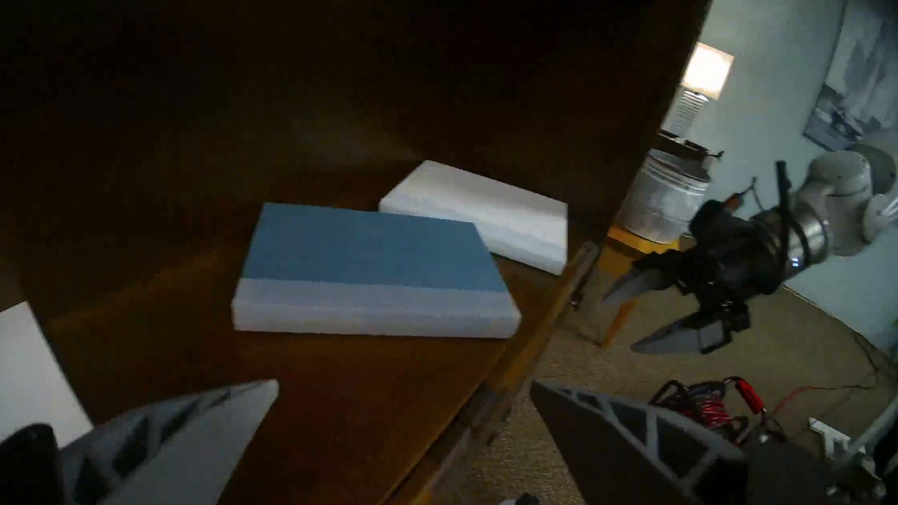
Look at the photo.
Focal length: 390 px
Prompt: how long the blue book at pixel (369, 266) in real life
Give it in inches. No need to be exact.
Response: around 9 inches

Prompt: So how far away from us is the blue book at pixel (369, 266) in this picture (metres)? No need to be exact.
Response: Approximately 0.36 metres.

